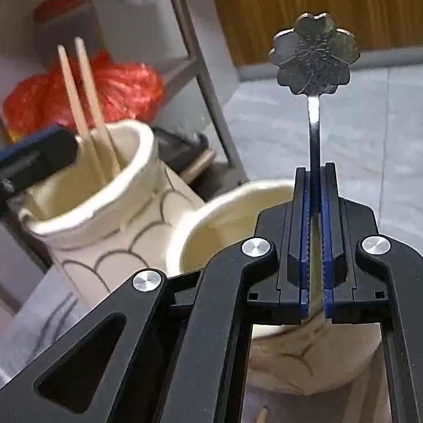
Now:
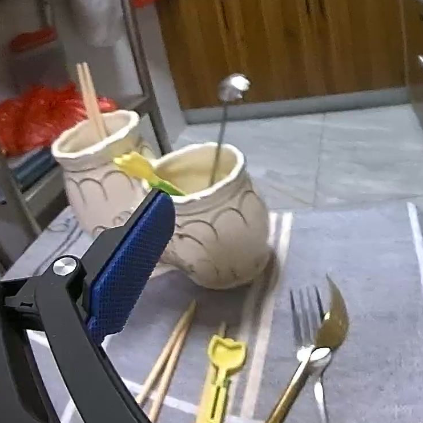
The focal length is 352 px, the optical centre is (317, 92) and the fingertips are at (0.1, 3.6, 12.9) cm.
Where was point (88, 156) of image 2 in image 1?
[67, 231]
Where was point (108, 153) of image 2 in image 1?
[102, 223]
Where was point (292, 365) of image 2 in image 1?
out of view
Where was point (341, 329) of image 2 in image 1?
out of view
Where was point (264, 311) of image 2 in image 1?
out of view
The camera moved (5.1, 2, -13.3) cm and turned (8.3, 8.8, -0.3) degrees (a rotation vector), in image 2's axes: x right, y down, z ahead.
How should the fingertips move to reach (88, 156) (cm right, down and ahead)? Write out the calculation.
In image 1: (67, 231)
Lens distortion: too large to triangulate
Depth ~ 21.0 cm
Right of the camera ~ -16.4 cm
Down from the camera ~ 4.6 cm
Offset = (right, down, depth) - fingertips = (-16.4, 4.6, 21.0) - (0.1, 3.6, 12.9) = (-16.5, 1.0, 8.1) cm
Between the fingers? no
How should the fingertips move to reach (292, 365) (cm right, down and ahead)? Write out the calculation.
In image 1: out of view, so can't triangulate
Depth ~ 17.6 cm
Right of the camera ~ -1.6 cm
Down from the camera ~ 17.7 cm
Offset = (right, down, depth) - fingertips = (-1.6, 17.7, 17.6) - (0.1, 3.6, 12.9) = (-1.7, 14.1, 4.7) cm
Between the fingers? no
